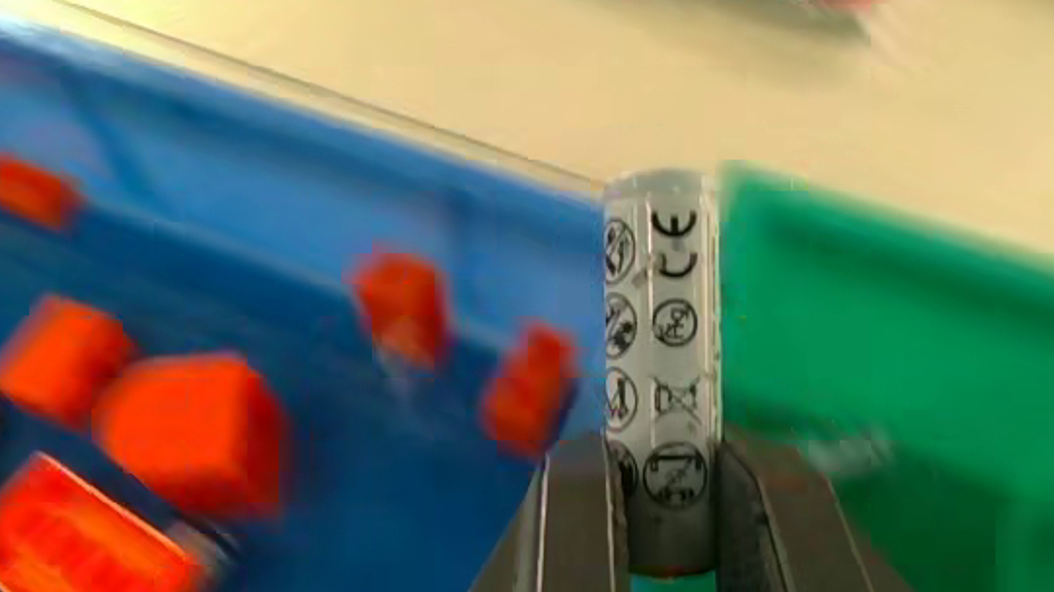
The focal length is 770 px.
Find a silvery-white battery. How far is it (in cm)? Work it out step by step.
Location: (661, 215)
Opposite edges: (658, 170), (665, 575)
Size in the image = √((665 - 658)² + (575 - 170)²) = 405 px
Physical size ≈ 4.7 cm
Depth = focal length · physical size / size in the image = 770 · 4.7 / 405 = 8.9 cm
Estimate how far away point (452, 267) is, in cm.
24.6
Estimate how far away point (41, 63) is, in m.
0.275
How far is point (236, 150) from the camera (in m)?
0.263
